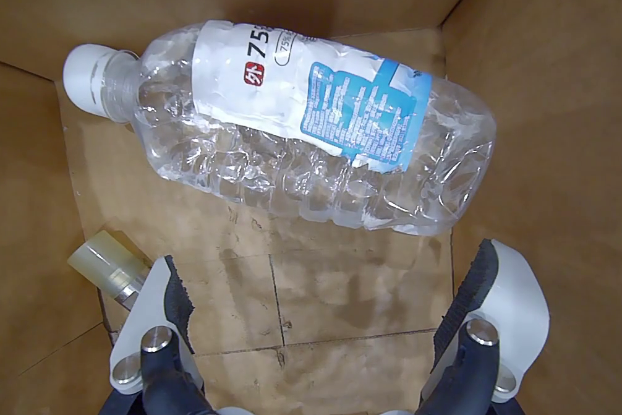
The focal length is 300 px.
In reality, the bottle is 7.4 cm wide.
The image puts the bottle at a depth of 11.7 cm.
